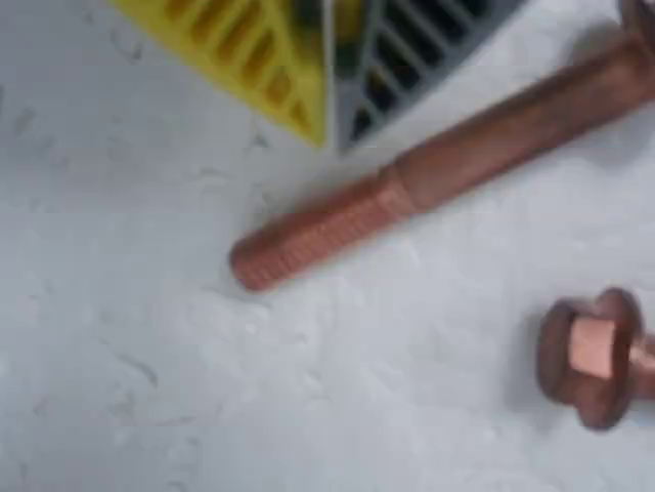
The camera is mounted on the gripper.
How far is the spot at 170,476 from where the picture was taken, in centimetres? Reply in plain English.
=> In this image, the depth of the spot at 170,476 is roughly 14.3 centimetres.
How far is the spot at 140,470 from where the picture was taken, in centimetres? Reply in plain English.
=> In this image, the depth of the spot at 140,470 is roughly 14.3 centimetres.
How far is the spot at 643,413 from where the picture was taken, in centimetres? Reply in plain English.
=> In this image, the depth of the spot at 643,413 is roughly 14.5 centimetres.
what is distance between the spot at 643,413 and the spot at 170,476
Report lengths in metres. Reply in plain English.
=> In the real scene, the spot at 643,413 and the spot at 170,476 are separated by 0.148 metres, point to point.
